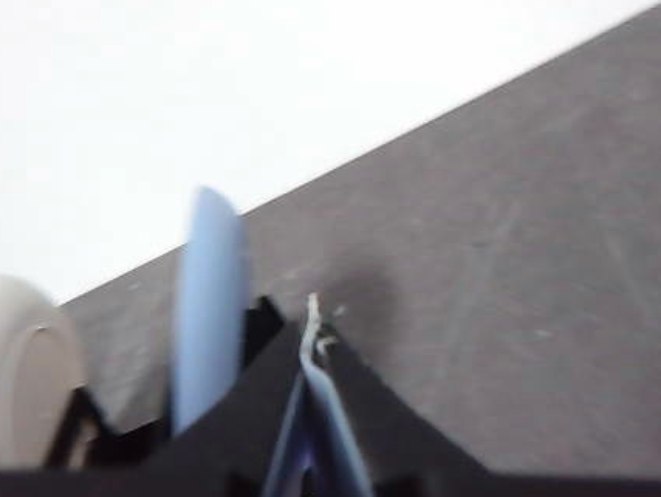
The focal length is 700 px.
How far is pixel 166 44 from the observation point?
2.394 ft

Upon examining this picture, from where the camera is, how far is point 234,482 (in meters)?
0.063

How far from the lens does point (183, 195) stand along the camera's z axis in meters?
0.822

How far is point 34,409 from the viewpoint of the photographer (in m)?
0.460

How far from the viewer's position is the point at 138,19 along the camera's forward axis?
2.344 feet

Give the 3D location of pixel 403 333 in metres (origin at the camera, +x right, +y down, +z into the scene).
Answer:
(0.053, 0.062, 0.515)

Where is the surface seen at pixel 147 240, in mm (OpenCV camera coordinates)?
(-223, -10, 848)

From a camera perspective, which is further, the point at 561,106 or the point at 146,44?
the point at 146,44

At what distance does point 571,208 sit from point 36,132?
570mm

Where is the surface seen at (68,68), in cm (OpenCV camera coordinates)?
(-28.1, -19.3, 73.5)

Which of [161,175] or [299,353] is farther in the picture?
[161,175]

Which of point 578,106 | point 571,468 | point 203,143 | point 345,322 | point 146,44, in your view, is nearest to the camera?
point 571,468

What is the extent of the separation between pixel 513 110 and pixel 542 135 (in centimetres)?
8.0

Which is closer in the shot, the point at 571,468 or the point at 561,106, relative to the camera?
the point at 571,468

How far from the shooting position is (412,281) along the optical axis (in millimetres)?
564

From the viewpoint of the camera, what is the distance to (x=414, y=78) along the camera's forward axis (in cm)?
76.9

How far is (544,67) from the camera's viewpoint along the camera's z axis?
0.773 metres

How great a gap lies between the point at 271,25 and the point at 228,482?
0.719 metres

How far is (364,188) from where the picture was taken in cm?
73.7

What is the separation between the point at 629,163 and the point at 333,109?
33.6 cm

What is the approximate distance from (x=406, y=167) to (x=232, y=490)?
26.85 inches

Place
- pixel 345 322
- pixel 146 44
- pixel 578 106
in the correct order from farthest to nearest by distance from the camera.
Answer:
pixel 146 44 > pixel 578 106 > pixel 345 322

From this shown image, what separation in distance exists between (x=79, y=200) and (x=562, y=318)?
57.9 cm
